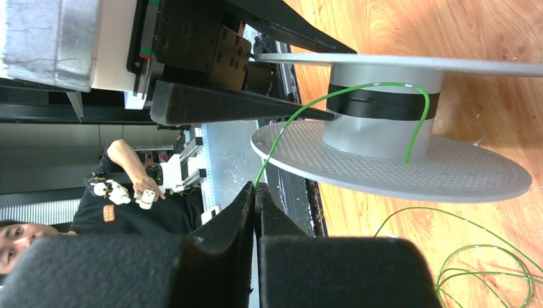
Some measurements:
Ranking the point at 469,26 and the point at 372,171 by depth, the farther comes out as the point at 469,26.
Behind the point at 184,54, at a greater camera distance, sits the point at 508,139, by 8.4 cm.
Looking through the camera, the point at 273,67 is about 52.8 cm away.
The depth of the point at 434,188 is 14.6 cm.
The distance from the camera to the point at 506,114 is 23.0 cm.
